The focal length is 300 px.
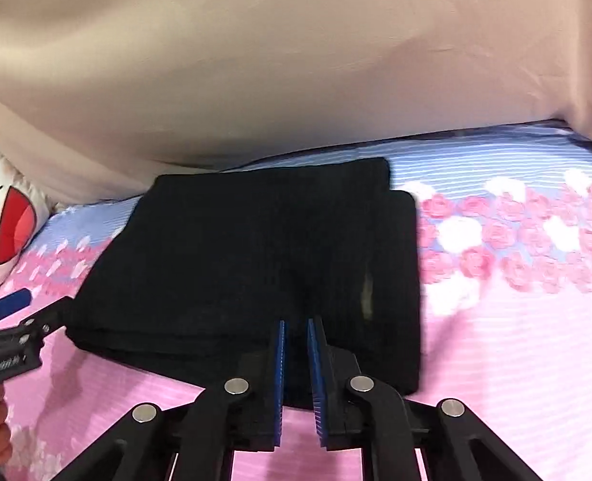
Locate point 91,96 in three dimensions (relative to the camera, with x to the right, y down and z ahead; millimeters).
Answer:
(-202, -146, 216)

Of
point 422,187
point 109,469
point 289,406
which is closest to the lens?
point 109,469

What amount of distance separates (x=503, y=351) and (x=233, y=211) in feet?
0.802

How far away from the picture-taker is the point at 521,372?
124mm

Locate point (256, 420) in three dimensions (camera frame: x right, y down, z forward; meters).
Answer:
(-0.010, 0.047, 0.067)

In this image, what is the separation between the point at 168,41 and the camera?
0.186 meters

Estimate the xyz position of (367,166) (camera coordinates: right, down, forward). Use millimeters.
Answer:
(69, -72, 275)

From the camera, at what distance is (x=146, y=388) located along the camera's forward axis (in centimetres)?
20.1

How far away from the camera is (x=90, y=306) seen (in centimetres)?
22.4

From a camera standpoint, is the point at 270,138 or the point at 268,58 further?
the point at 270,138

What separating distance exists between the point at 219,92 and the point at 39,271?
456mm

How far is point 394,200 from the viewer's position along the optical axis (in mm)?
242

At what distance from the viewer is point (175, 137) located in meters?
0.290

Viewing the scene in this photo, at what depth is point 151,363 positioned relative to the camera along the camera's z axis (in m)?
0.205

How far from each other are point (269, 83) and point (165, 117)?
112 mm

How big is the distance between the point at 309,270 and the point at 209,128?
18.3 cm

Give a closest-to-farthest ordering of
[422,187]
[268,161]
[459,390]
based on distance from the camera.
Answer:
1. [459,390]
2. [422,187]
3. [268,161]

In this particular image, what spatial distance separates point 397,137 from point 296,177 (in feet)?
0.424

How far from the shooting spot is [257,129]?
0.940 ft

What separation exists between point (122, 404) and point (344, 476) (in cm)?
19.2

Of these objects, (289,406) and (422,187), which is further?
(422,187)

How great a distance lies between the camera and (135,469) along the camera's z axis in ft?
0.139

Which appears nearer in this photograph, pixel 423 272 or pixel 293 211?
pixel 423 272
